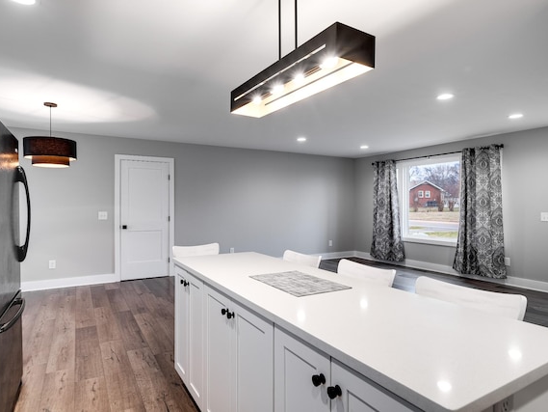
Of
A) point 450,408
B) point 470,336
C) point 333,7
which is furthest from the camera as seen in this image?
point 333,7

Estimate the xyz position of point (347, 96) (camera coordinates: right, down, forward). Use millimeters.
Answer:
(749, -1118, 3429)

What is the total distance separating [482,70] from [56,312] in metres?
5.06

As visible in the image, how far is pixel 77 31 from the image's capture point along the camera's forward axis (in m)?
2.10

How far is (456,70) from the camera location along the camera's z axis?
280 cm

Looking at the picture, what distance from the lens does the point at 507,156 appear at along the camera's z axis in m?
5.32

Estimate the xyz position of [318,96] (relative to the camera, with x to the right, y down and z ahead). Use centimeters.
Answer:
(45, -112, 340)

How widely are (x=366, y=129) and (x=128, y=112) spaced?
3259mm

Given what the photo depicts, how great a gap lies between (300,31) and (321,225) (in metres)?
5.75

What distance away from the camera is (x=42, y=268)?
4873 mm

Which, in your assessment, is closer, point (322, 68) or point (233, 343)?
point (322, 68)

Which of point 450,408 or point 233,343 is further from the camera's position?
point 233,343

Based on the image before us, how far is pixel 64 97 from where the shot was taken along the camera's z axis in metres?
3.37

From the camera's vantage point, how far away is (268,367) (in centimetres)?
134

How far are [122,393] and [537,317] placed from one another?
434 centimetres

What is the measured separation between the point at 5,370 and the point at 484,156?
20.8 feet

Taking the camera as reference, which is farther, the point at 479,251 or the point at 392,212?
the point at 392,212

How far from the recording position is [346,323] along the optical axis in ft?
3.94

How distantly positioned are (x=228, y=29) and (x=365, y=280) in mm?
1791

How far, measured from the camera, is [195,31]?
6.99ft

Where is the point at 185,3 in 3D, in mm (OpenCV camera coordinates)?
(-497, -1132, 1842)

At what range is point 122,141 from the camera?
5.41 metres

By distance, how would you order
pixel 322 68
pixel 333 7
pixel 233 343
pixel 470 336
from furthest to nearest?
pixel 333 7 > pixel 233 343 > pixel 322 68 > pixel 470 336
